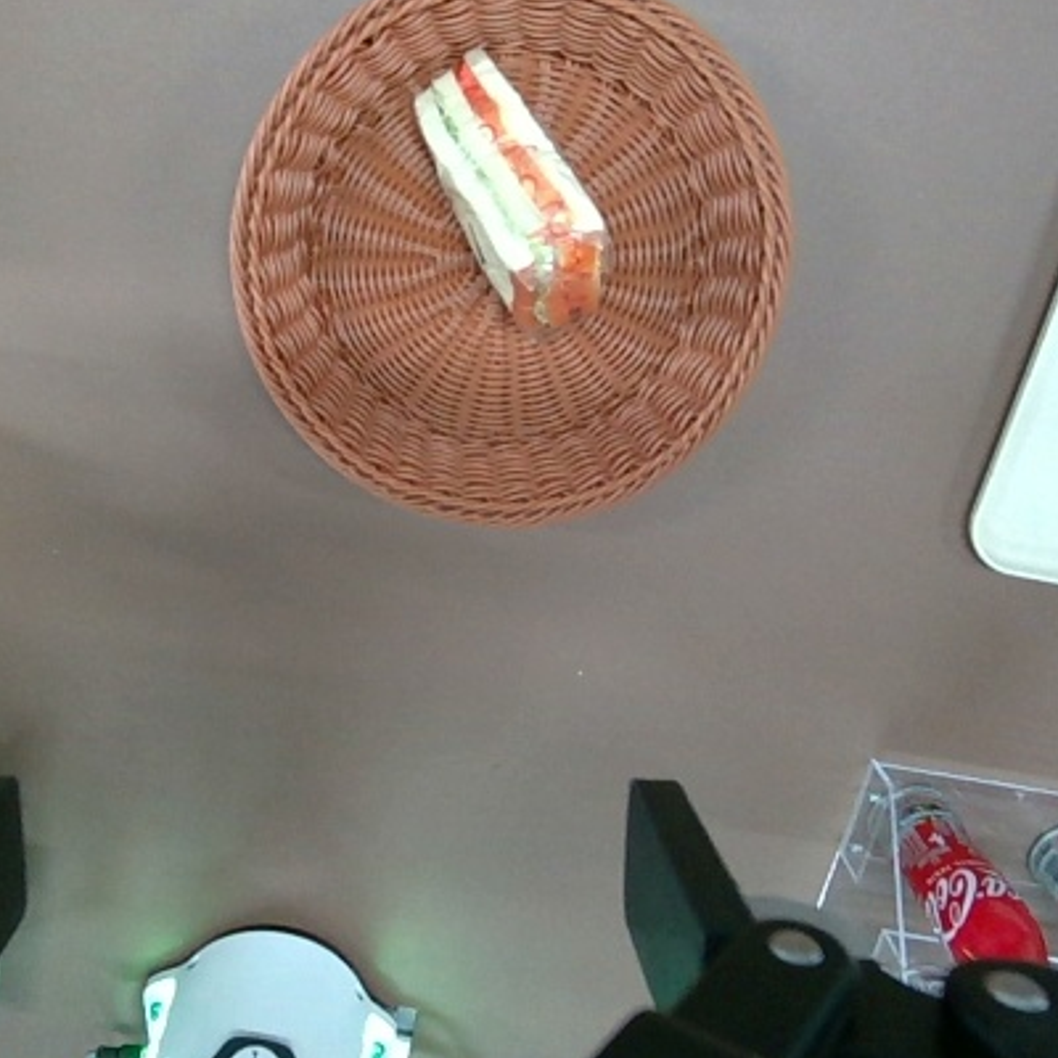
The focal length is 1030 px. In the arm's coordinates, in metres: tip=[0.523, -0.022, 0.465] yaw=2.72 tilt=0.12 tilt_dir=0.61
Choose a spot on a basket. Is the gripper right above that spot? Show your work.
Basket: at (392, 358)
Spot straight below the gripper: (431, 348)
Offset right in the picture ≈ -0.023 m
Offset up in the picture ≈ -0.005 m
Picture right, in the arm's axes = (cos(yaw), sin(yaw)) = (cos(2.72), sin(2.72)) = (-0.912, 0.409)
Picture up, in the arm's axes = (-sin(yaw), cos(yaw)) = (-0.409, -0.912)
Move = offset right × picture right + offset up × picture up = -0.023 × (-0.912, 0.409) + (-0.005) × (-0.409, -0.912) = (0.023, -0.005) m
Goal = tip + move = (0.523, -0.022) + (0.023, -0.005) = (0.546, -0.027) m
Distance to move = √(0.023² + (-0.005)²) = 0.024 m
Lined up (within 0.02 m)? 0.024 ≥ 0.02, so no
